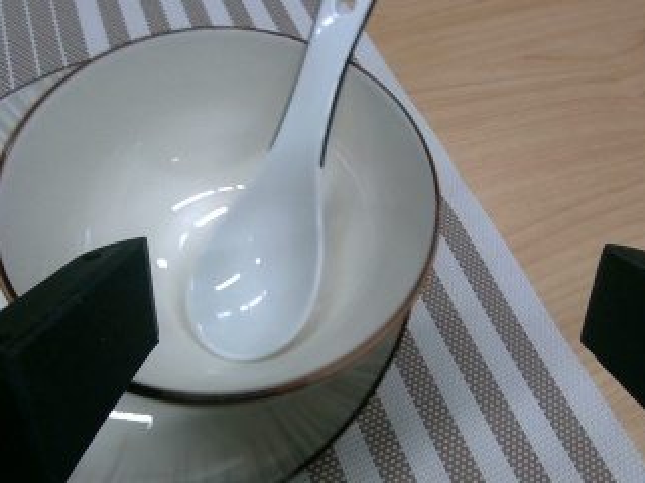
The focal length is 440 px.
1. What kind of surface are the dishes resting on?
They are on a striped placemat on a light wooden table.
2. How long would a straight line from pixel (x=115, y=85) to the white ceramic spoon seen at (x=275, y=232) be (cm)?
6.7
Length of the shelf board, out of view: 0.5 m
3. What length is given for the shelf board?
0.5 m
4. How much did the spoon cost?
Can't tell from the photo
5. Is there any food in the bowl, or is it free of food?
Free of food
